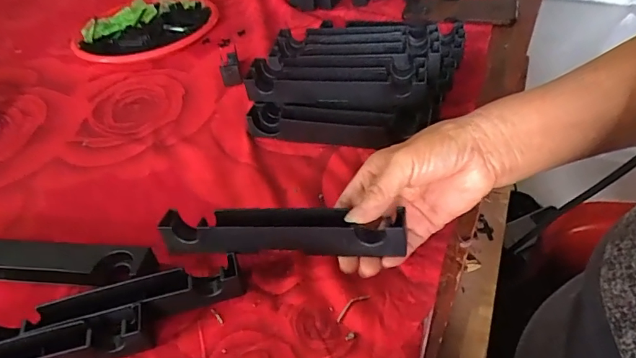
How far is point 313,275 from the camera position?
37.1cm

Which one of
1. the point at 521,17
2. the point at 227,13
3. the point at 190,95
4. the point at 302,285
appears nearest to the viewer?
the point at 302,285

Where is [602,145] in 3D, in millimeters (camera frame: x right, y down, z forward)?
(214, -25, 338)

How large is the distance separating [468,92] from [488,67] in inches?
2.68

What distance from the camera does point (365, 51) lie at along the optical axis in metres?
0.51

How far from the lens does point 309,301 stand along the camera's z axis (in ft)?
1.15

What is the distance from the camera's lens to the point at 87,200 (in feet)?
1.53

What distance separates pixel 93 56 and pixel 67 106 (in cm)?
9.6

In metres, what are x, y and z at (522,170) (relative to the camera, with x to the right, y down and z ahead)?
(0.155, -0.006, 0.339)

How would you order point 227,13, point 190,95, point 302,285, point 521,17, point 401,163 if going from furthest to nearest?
point 227,13
point 521,17
point 190,95
point 302,285
point 401,163

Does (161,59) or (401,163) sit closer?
(401,163)

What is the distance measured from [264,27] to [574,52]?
1595 mm

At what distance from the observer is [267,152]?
0.49m

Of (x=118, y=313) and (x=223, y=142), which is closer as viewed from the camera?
(x=118, y=313)

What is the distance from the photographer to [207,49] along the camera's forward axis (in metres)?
0.68

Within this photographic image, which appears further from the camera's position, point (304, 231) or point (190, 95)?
point (190, 95)

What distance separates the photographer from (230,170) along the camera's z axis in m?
0.47

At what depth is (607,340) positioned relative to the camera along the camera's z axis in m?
0.22

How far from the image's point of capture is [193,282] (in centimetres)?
35.9

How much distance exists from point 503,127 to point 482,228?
113 mm

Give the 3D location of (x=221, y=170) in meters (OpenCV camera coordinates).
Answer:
(-0.101, -0.009, 0.471)

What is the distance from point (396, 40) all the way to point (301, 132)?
0.16m

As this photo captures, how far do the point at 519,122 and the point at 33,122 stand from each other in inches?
21.97
